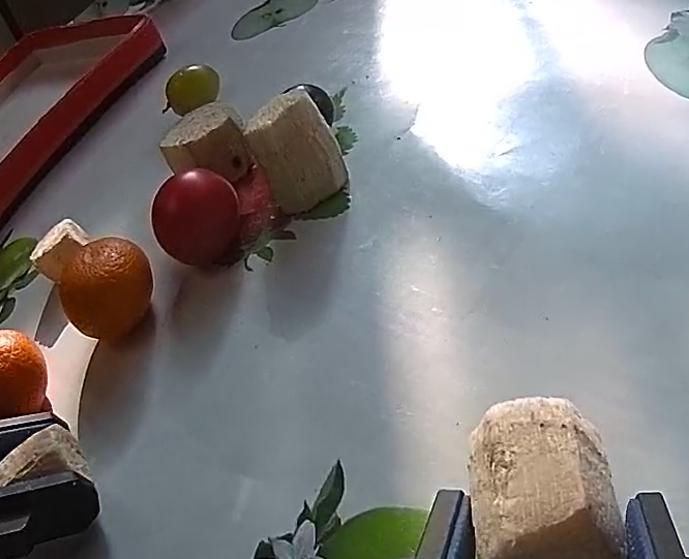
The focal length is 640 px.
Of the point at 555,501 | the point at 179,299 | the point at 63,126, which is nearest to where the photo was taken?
the point at 555,501

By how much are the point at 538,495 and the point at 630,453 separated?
0.04m

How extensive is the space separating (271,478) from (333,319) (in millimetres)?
50

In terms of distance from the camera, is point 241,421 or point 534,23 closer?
point 241,421

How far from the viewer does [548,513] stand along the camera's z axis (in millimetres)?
98

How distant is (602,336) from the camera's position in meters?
0.15

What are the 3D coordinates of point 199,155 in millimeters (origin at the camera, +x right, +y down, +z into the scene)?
(-58, -47, 238)

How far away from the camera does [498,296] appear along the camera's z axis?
0.556 feet

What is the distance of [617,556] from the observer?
0.326 feet

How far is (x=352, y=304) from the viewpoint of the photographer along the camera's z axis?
18.8 centimetres

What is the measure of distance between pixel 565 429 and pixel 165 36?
43.1cm

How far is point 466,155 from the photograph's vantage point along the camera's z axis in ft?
0.70

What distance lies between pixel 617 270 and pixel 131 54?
0.34 metres

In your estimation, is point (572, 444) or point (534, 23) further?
point (534, 23)

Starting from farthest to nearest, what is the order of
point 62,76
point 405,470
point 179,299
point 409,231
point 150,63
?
point 62,76 > point 150,63 > point 179,299 > point 409,231 > point 405,470

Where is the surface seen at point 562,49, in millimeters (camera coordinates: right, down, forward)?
(84, -98, 242)

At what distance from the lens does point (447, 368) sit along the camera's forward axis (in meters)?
0.16

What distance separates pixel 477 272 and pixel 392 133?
0.08 m

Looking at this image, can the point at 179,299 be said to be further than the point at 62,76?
No

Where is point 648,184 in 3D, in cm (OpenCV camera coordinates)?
(9.0, -3.1, 17.6)

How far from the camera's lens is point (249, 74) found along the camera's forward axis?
32.5 centimetres

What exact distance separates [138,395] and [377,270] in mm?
88

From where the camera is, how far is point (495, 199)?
19.4 cm
